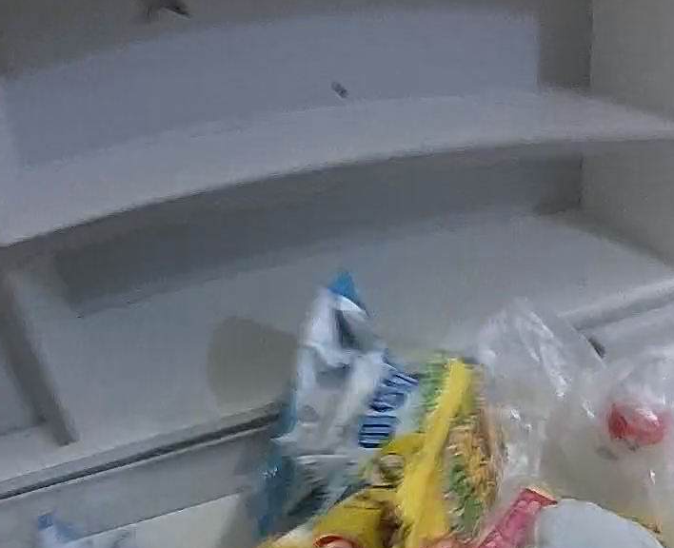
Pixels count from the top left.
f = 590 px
1. What's the additional depth of the spot at pixel 19,142 compared with the spot at pixel 485,502? (Unit: meters) Number only.
0.155
2. What's the additional depth of the spot at pixel 658,103 compared with the spot at pixel 123,64? (Unit: meters) Number only.
0.071
3. what is distance of the spot at pixel 99,27 to the camera
(Unit: meters) Number only.
0.334
4. Compute the depth of the spot at pixel 97,63 in camera coordinates. (Unit: meters) Number only.
0.342
5. Report the point-to-point distance between the spot at pixel 123,64 and the spot at pixel 19,142. (Unit: meters) Number only.
0.084
